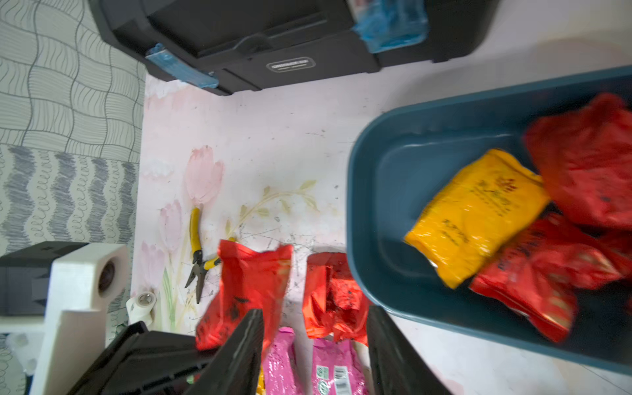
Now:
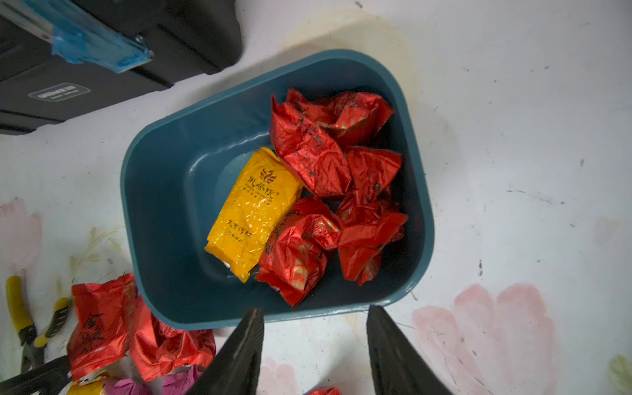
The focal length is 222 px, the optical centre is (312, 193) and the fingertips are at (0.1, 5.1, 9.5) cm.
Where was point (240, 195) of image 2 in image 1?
[465, 196]
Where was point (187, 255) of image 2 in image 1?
[369, 236]
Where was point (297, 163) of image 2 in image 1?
[585, 182]
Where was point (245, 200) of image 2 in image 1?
[469, 204]
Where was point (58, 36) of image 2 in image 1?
[378, 14]
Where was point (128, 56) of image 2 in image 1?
[401, 37]
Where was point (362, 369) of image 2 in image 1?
out of view
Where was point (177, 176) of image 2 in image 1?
[375, 160]
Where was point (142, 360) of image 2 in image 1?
[310, 318]
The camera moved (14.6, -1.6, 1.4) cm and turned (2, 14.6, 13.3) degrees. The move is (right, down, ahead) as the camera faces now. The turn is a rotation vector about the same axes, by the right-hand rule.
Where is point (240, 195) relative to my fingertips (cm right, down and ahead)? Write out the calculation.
Match in image 1: (465, 196)
Lens distortion: small
Without the rotation = (465, 196) rotated by (-2, -14.6, -13.3) degrees = (391, 178)
Disparity in x = 391 - 240 = 151 px
Pixels from centre = 391 - 312 = 79 px
Depth = (focal length · move right - pixels from centre · move ahead) / disparity = (222 · 14.6 - 79 · 1.4) / 151 = (3241.2 - 110.6) / 151 = 3130.6 / 151 = 20.7 cm
Right of the camera = (x - centre x) · depth / focal length = (240 - 312) · 20.7 / 222 = -6.7 cm
Down from the camera = (y - centre y) · depth / focal length = (195 - 193) · 20.7 / 222 = 0.2 cm
Offset = (right, down, depth) - fingertips = (-6.7, 0.2, 20.7) - (0.1, 5.1, 9.5) = (-6.8, -4.9, 11.2) cm
If I closed now, would that point be between the fingertips? no
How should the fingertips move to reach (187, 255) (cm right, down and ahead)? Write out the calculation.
Match in image 1: (369, 236)
Lens distortion: small
Without the rotation = (369, 236) rotated by (-2, -14.6, -13.3) degrees = (321, 235)
Disparity in x = 321 - 187 = 134 px
Pixels from centre = 321 - 312 = 9 px
Depth = (focal length · move right - pixels from centre · move ahead) / disparity = (222 · 14.6 - 9 · 1.4) / 134 = (3241.2 - 12.6) / 134 = 3228.6 / 134 = 24.1 cm
Right of the camera ≈ -13.6 cm
Down from the camera ≈ 6.3 cm
Offset = (right, down, depth) - fingertips = (-13.6, 6.3, 24.1) - (0.1, 5.1, 9.5) = (-13.7, 1.2, 14.6) cm
If I closed now, would that point be between the fingertips? no
